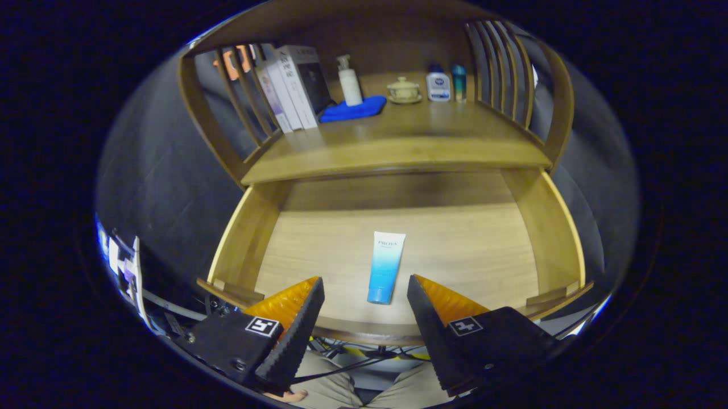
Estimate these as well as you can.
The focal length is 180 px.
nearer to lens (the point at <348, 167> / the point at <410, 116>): the point at <348, 167>
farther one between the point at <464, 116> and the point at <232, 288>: the point at <464, 116>
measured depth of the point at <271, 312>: 7.8 cm
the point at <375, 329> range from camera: 18.0 cm
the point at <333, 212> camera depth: 33.6 cm
